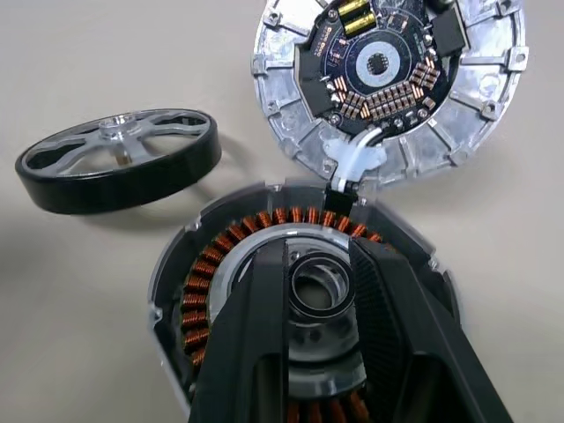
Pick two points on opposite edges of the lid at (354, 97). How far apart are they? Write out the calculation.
Real size ≈ 9.0 cm
Edge pixels: (257, 97), (511, 97)
Apparent size = 511 - 257 = 254 px
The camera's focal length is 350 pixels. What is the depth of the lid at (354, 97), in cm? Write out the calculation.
Distance = focal length × real size / apparent size = 350 × 9.0 / 254 = 12.4 cm
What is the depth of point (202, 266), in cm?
11.5
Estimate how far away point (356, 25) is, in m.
0.13
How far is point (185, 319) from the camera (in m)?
0.10
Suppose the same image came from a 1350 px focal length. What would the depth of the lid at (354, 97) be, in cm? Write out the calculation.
Distance = focal length × real size / apparent size = 1350 × 9.0 / 254 = 47.8 cm
